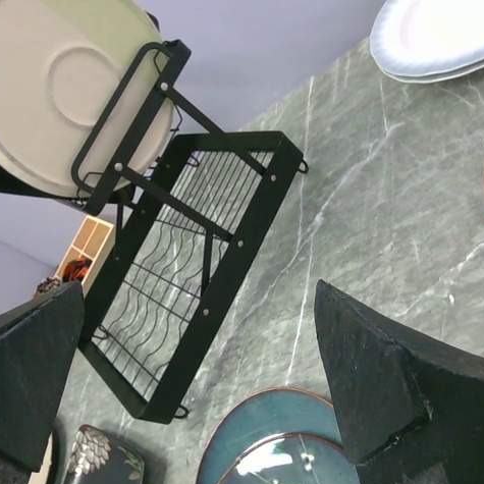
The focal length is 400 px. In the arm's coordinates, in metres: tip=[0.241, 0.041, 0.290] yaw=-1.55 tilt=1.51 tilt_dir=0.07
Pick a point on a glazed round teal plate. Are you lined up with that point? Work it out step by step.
Glazed round teal plate: at (280, 412)
Spot straight below the gripper: (458, 415)
Gap right in the image ≈ -0.151 m
Gap up in the image ≈ 0.021 m
Image right, in the arm's axes = (cos(yaw), sin(yaw)) = (cos(-1.55), sin(-1.55)) = (0.021, -1.000)
Image up, in the arm's axes = (-sin(yaw), cos(yaw)) = (1.000, 0.021)
Move = gap right × image right + gap up × image up = -0.151 × (0.021, -1.000) + 0.021 × (1.000, 0.021) = (0.018, 0.151) m
New position = tip + move = (0.241, 0.041) + (0.018, 0.151) = (0.259, 0.192) m
Length of the move = √(0.018² + 0.151²) = 0.152 m
Lined up (within 0.02 m)? 0.152 ≥ 0.02, so no
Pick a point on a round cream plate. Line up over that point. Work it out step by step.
Round cream plate: at (41, 65)
Spot straight below the gripper: (458, 415)
Gap right in the image ≈ -0.148 m
Gap up in the image ≈ 0.258 m
Image right, in the arm's axes = (cos(yaw), sin(yaw)) = (cos(-1.55), sin(-1.55)) = (0.021, -1.000)
Image up, in the arm's axes = (-sin(yaw), cos(yaw)) = (1.000, 0.021)
Move = gap right × image right + gap up × image up = -0.148 × (0.021, -1.000) + 0.258 × (1.000, 0.021) = (0.255, 0.153) m
New position = tip + move = (0.241, 0.041) + (0.255, 0.153) = (0.496, 0.194) m
Length of the move = √(0.255² + 0.153²) = 0.297 m
Already lined up (within 0.02 m)? 0.297 ≥ 0.02, so no
